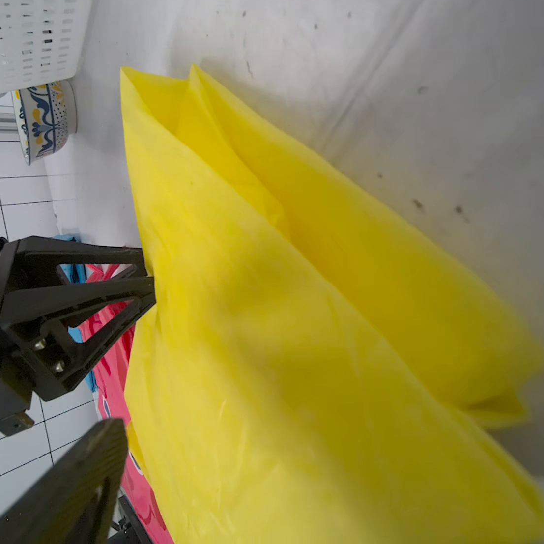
Q: What planar move lines the claw up with the deeper ceramic bowl at x=45, y=112, no forward motion? No need to be exact.
A: 22 cm to the left, 5 cm up
Q: Along the line the hand is pointing, how far ahead of the fingertips does the deeper ceramic bowl at x=45, y=112 lie? No need to be exact.
A: 31 cm
